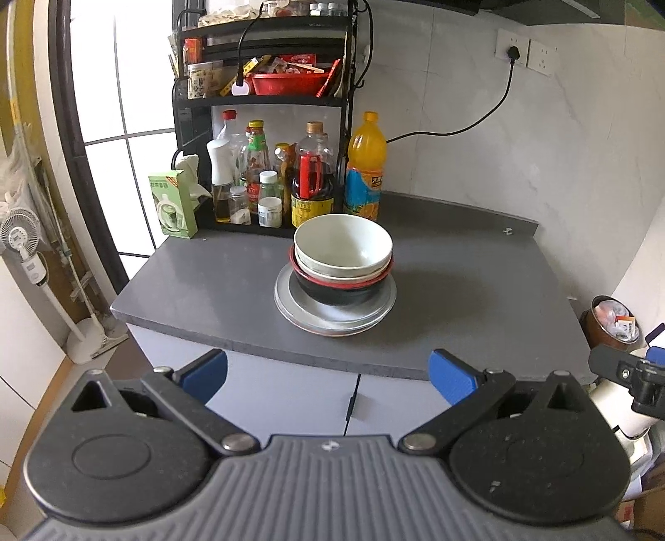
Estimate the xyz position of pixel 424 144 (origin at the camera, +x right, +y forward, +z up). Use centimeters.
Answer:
(23.6, 71.3, 33.7)

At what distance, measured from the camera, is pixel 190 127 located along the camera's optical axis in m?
0.70

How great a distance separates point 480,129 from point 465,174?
0.14 meters

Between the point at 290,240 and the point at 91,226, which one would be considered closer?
the point at 290,240

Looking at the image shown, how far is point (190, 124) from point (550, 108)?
3.104 ft

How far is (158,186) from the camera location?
619 mm

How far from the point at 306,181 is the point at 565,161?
72.0 cm

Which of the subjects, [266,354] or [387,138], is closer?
[266,354]

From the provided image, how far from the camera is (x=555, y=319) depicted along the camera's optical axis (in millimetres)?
558

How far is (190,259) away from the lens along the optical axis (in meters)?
0.64

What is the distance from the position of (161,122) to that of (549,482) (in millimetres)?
1092

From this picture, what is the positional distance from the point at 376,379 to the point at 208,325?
0.31 m

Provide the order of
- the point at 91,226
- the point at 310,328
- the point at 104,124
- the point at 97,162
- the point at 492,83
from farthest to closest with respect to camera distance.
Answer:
the point at 91,226 > the point at 97,162 > the point at 104,124 > the point at 492,83 > the point at 310,328

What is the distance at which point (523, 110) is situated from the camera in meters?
0.59

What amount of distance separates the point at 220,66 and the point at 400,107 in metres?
0.46

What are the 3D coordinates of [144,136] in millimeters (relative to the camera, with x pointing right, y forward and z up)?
(-630, 823, 471)

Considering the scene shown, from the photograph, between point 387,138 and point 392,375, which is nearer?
point 392,375

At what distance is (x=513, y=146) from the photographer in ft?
2.16

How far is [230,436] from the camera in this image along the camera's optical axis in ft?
0.20

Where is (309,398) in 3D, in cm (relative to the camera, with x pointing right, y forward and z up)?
(-4.1, 53.6, -22.5)

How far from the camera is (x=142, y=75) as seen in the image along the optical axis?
680 mm

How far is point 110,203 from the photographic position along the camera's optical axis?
1014 millimetres

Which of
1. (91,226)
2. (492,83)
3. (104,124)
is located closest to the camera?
(492,83)
